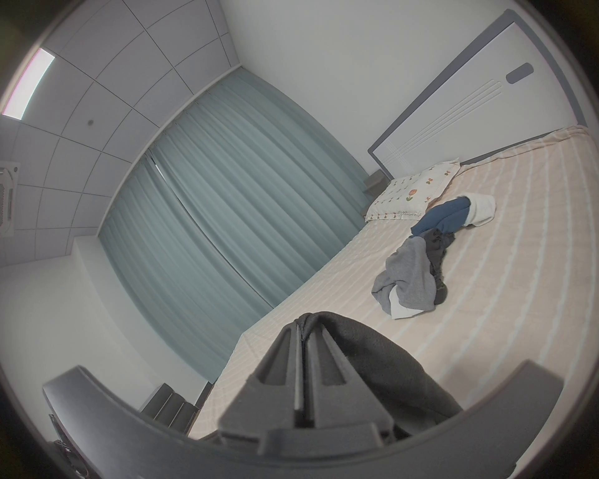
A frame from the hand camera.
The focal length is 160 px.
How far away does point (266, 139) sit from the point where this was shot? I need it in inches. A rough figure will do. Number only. 60
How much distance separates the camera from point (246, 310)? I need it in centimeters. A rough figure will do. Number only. 160
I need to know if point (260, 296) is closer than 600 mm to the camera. no
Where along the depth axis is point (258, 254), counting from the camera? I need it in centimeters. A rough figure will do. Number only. 157
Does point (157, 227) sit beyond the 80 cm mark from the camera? yes
